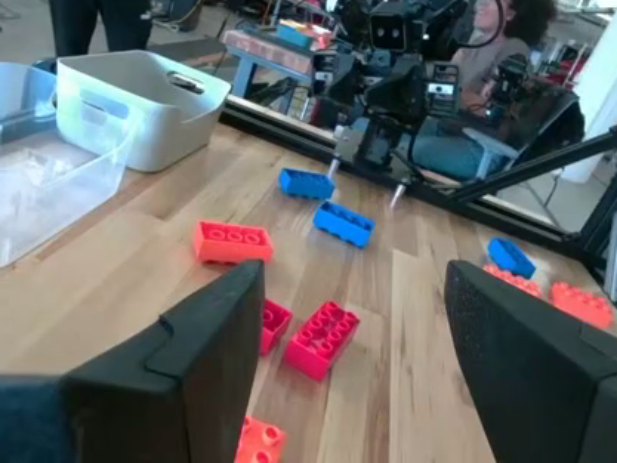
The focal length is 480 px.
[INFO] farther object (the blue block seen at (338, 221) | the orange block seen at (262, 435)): the blue block
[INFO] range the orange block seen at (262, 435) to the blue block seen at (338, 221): 12 inches
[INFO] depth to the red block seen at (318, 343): 13 inches
